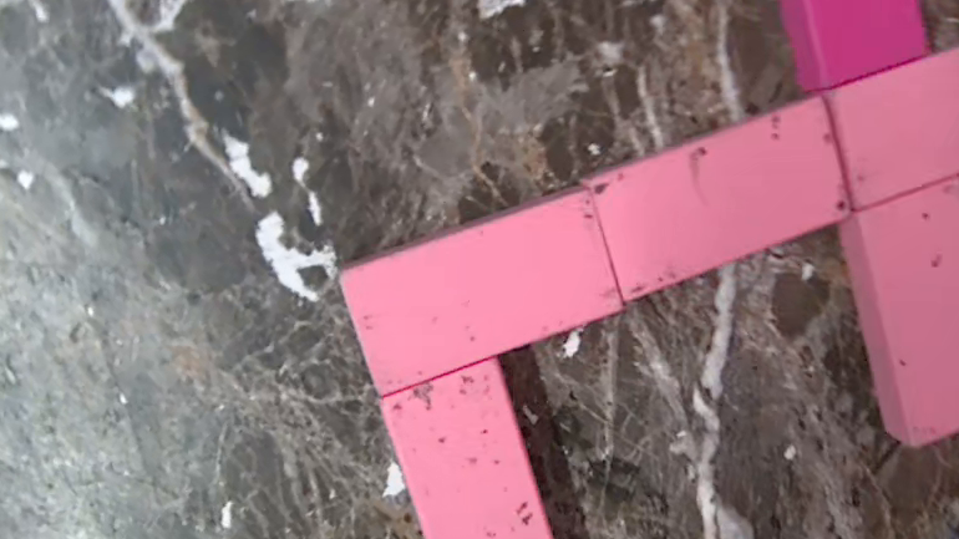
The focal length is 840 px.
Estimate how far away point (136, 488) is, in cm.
20.1
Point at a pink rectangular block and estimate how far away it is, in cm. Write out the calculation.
Location: (740, 191)
Edges: (605, 242), (837, 155)
Apparent size = √((837 - 605)² + (242 - 155)²) = 248 px
Real size ≈ 6.0 cm
Depth = focal length × real size / apparent size = 840 × 6.0 / 248 = 20.3 cm
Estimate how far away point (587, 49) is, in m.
0.205
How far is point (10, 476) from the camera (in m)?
0.195
